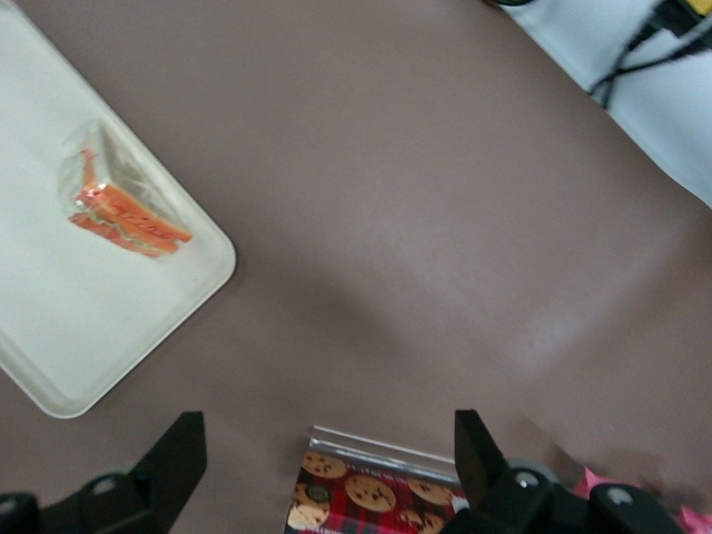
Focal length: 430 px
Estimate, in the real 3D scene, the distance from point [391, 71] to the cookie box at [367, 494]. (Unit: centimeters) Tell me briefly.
Roughly 41.3 cm.
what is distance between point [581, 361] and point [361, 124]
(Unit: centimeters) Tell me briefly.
About 34.1 cm.
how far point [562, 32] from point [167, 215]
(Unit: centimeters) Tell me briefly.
About 42.5 cm apart.
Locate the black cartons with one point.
I don't see the black cartons anywhere in the frame.
